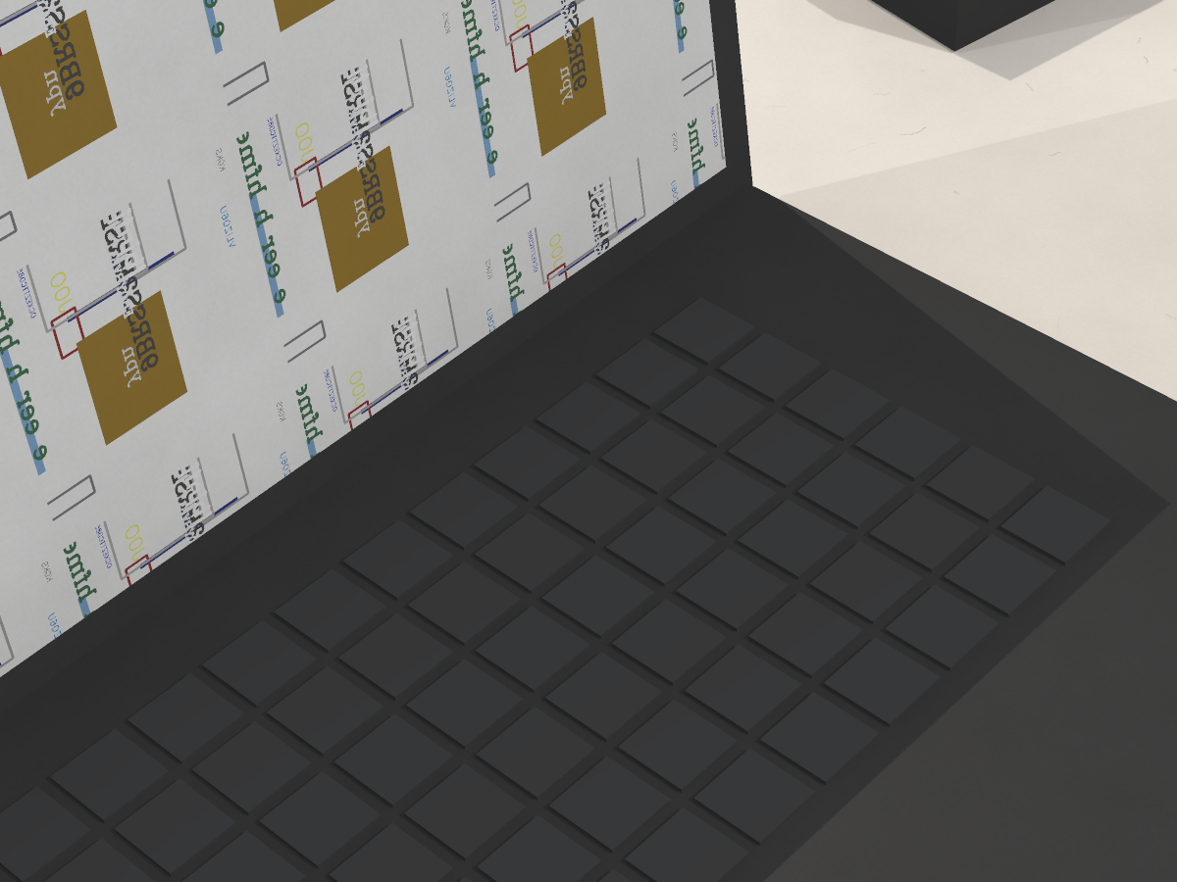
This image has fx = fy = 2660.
Prompt: Tell me how far into the scene pixel (699, 579) sits, measured from the camera.
Response: Roughly 0.535 m

Prompt: Is the camera more than 0.46 m away from pixel (1038, 264)?
Response: Yes

Prompt: what is distance of pixel (971, 628) to the camera
Response: Roughly 0.522 m

Prompt: Tell me the distance from the viewpoint to pixel (672, 789).
Response: Roughly 0.496 m

